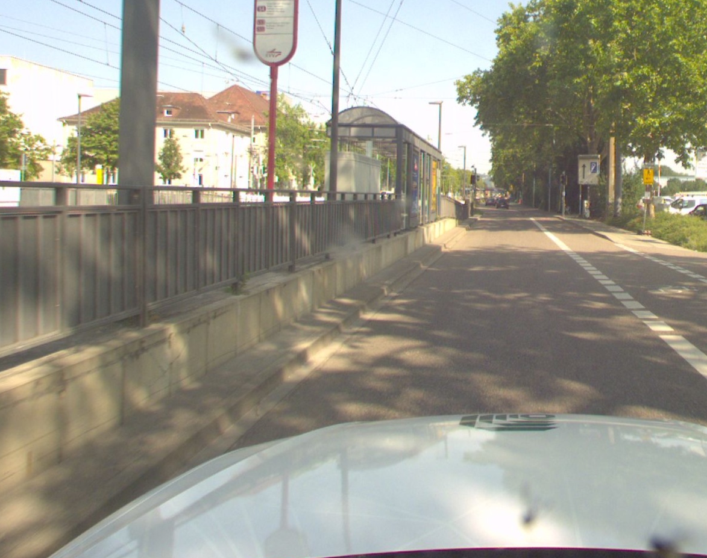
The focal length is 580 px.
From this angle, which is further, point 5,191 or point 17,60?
point 17,60

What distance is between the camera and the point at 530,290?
880cm

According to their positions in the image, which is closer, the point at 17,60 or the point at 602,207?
the point at 602,207

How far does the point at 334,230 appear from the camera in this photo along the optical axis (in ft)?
28.9

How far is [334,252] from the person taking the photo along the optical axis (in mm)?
8912

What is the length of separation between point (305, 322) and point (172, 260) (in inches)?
75.6

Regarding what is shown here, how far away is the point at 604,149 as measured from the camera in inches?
1454

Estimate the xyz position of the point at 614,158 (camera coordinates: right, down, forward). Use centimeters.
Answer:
(1555, -698, 3221)

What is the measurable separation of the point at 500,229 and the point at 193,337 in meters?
21.6

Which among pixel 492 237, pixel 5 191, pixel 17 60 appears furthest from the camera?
pixel 17 60

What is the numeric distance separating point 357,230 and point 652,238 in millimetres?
13156

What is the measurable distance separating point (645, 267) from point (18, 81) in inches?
3726

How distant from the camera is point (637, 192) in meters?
32.7

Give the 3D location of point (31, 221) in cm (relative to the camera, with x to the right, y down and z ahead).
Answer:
(-860, -175, 1894)

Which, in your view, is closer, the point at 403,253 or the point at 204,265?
the point at 204,265

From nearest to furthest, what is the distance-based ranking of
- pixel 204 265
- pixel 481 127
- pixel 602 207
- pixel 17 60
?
pixel 204 265, pixel 602 207, pixel 481 127, pixel 17 60

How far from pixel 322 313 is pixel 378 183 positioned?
6247 millimetres

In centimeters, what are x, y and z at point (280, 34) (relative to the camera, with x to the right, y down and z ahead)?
(-85, -289, 708)

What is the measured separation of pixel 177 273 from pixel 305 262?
2745 mm

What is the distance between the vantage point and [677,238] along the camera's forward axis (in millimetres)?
17539

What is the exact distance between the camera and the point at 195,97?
8488 centimetres

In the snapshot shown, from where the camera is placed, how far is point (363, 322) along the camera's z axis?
23.3ft

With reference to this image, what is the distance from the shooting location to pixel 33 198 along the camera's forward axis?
82.3 ft
